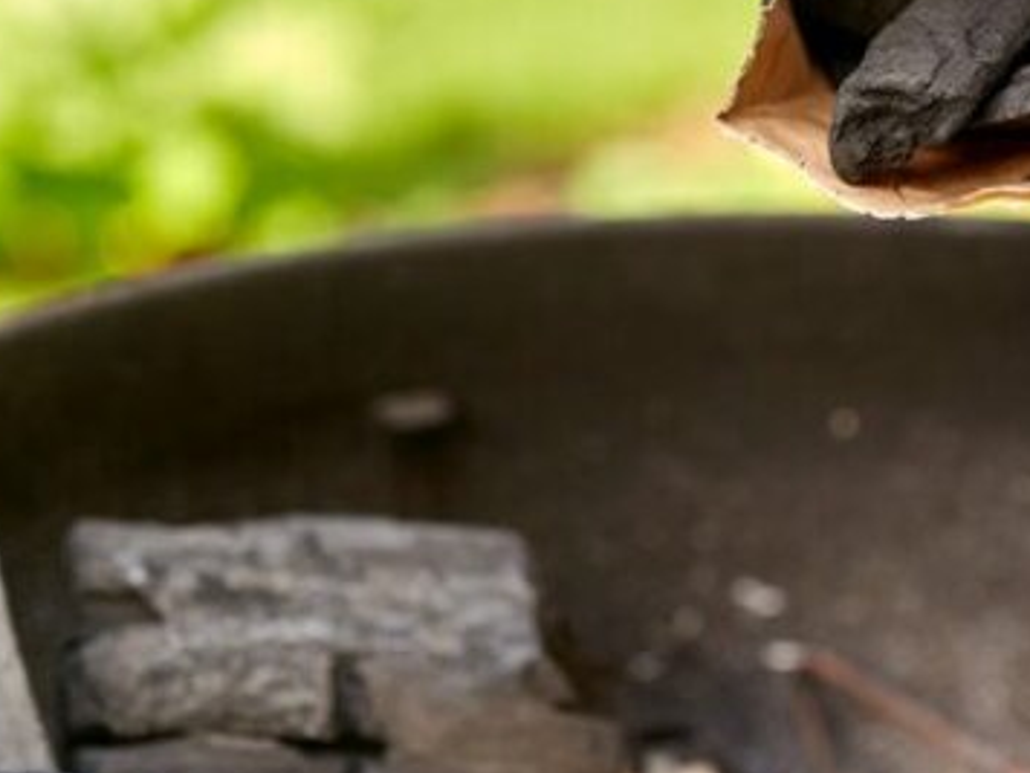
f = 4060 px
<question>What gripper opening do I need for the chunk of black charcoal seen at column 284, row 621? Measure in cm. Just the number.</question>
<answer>5.2</answer>
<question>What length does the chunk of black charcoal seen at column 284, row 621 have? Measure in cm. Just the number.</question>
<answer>11.1</answer>
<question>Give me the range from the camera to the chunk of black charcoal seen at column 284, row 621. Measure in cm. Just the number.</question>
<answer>98.0</answer>
